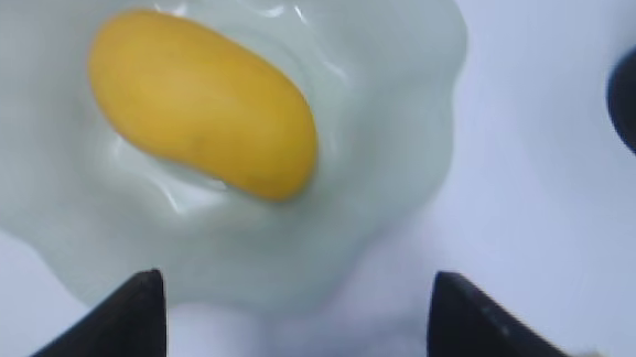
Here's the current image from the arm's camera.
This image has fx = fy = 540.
the mango at (186, 94) grasp width	5.8 cm
the mango at (186, 94) max extent	10.5 cm
the mango at (186, 94) distance to camera	22.3 cm
